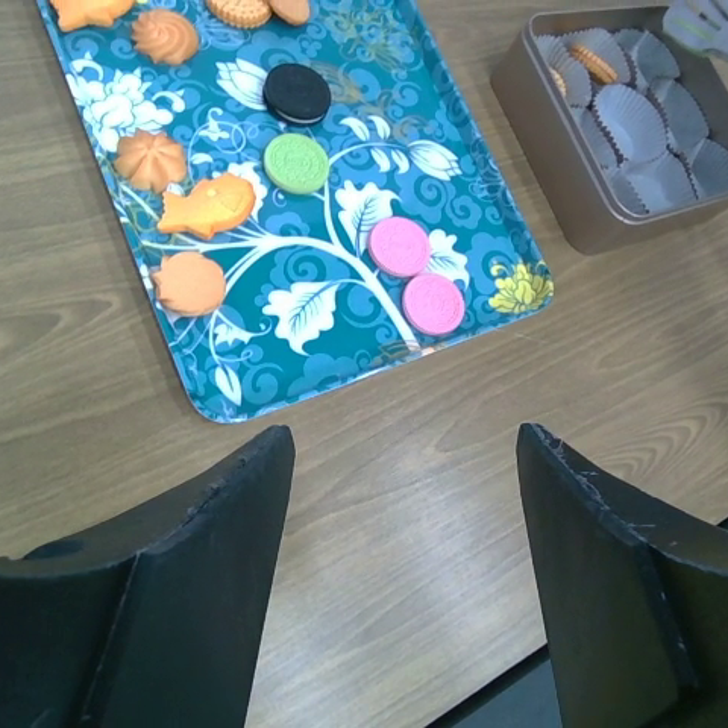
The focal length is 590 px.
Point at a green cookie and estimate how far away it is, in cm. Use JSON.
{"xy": [294, 160], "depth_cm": 39.9}
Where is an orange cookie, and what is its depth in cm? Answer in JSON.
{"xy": [190, 281], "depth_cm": 34.3}
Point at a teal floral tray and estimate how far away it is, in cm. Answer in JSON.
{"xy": [308, 322], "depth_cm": 37.6}
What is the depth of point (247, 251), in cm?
37.6
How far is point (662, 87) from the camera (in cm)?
52.1
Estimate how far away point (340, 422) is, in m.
0.369
